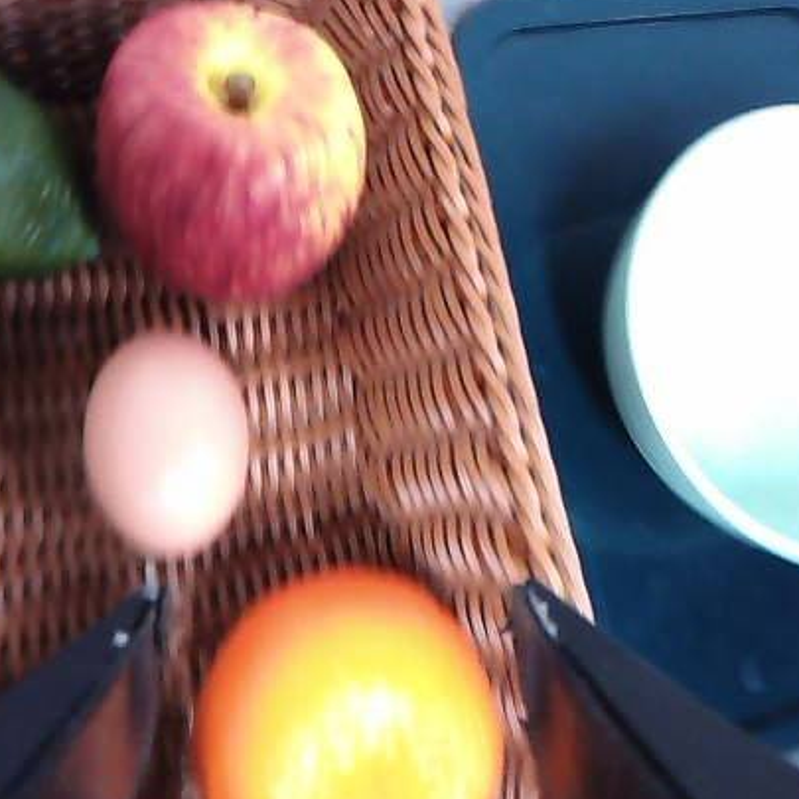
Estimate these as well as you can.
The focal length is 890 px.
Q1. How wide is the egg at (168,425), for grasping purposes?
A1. 4.3 centimeters.

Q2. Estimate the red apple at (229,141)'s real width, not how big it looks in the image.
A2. 6.6 centimeters.

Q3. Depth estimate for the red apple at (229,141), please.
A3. 21.1 centimeters.

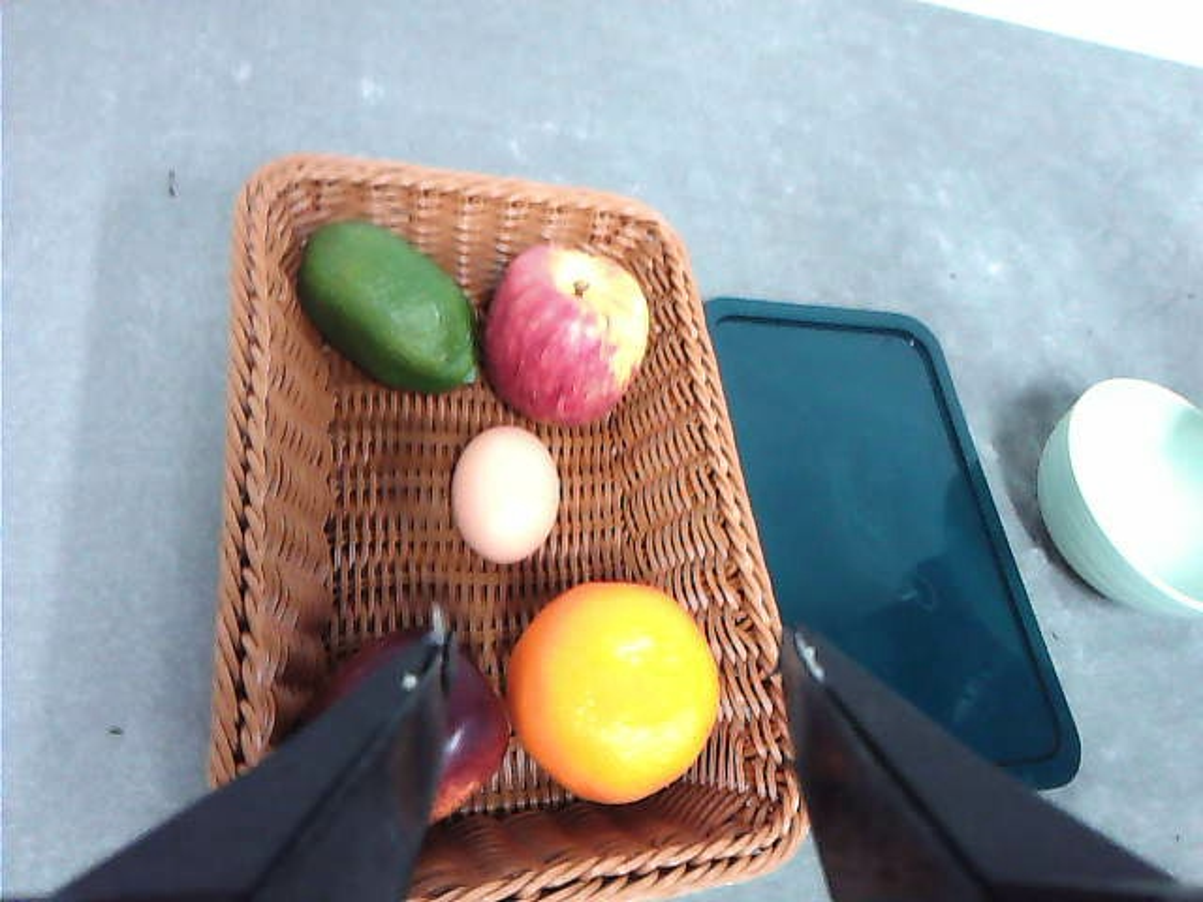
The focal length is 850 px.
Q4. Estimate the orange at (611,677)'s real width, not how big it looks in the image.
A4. 7.4 centimeters.

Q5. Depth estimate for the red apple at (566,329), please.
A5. 34.7 centimeters.

